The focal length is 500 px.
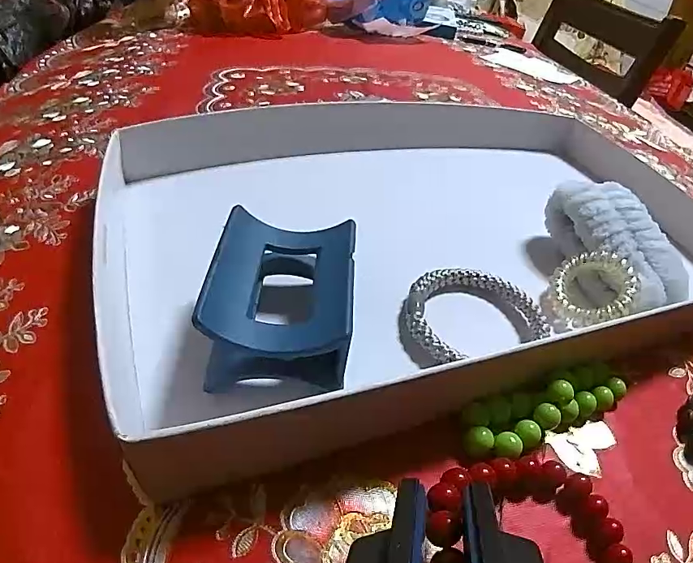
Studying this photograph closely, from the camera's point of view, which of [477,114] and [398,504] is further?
[477,114]

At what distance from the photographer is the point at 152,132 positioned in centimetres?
26.3

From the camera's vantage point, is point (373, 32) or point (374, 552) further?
point (373, 32)

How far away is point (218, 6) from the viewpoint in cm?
62.8

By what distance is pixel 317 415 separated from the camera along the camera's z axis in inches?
4.94

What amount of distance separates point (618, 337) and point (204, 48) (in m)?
0.58

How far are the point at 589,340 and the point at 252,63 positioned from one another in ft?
1.56

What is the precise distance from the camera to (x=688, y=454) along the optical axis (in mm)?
153

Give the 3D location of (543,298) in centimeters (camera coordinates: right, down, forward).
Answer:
(8.8, 0.6, 21.4)

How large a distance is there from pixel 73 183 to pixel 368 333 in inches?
8.58

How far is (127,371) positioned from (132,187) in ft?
0.49

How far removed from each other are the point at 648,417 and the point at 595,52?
3.25 meters

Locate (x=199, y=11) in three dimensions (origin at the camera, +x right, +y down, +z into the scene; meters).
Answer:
(-0.232, -0.406, 0.645)

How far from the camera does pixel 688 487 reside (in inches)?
5.53

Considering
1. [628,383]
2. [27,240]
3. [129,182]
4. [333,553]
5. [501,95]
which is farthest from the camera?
[501,95]

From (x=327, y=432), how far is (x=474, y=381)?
0.05m

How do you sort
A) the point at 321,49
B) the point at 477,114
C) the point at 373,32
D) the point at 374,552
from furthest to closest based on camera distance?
the point at 373,32
the point at 321,49
the point at 477,114
the point at 374,552

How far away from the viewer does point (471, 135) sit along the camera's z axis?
0.35 metres

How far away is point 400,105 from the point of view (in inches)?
12.54

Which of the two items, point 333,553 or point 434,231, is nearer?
point 333,553

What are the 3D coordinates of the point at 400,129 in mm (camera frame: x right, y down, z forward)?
(33, -103, 327)

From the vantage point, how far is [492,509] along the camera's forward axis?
0.10 m

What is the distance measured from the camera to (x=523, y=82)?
594 mm
